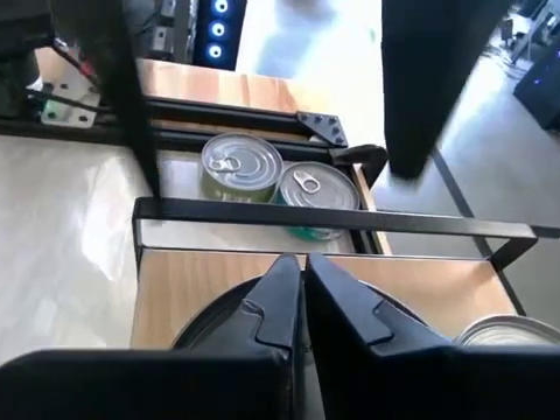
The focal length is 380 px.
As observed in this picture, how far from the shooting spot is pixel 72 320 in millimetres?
286

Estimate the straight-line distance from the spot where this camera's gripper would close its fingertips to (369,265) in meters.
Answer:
0.10

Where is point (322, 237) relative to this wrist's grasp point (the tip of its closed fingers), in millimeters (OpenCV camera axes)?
(35, 9, 281)

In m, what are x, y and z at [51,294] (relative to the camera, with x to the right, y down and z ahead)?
(-0.181, 0.067, 0.295)

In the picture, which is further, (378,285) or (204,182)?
(204,182)

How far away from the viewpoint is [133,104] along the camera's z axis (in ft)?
0.29

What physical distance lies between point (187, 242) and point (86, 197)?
10.8cm

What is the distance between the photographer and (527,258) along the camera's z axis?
167.4 cm

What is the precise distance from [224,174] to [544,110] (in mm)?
2824

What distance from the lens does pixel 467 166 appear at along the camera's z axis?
2.00 m

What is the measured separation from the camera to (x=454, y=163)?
1983 mm

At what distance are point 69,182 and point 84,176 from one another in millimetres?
15

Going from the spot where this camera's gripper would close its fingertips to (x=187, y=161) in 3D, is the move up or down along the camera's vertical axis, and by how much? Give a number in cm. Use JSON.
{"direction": "up", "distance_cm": 7.3}

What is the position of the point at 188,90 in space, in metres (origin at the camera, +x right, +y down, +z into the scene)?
(-0.123, -0.160, 0.505)

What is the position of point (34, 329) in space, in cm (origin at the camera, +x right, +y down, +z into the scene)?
(-18.2, 8.9, 27.5)

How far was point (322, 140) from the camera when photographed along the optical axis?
476 mm

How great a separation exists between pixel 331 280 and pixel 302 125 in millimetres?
418

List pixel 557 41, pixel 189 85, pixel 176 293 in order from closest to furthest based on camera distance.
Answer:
pixel 176 293 → pixel 189 85 → pixel 557 41

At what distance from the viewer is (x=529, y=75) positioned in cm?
267.3

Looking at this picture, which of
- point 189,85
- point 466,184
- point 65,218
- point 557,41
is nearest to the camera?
point 65,218

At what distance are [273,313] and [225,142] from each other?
357 mm

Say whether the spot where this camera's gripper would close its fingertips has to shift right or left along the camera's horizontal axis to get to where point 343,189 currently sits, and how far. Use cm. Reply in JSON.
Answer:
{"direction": "right", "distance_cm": 5.9}

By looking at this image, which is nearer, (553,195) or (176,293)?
(176,293)

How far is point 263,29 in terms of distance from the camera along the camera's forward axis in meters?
2.48

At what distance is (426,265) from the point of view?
8.46 inches

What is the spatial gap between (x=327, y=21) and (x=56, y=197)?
114.35 inches

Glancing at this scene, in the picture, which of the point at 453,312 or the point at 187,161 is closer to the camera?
the point at 453,312
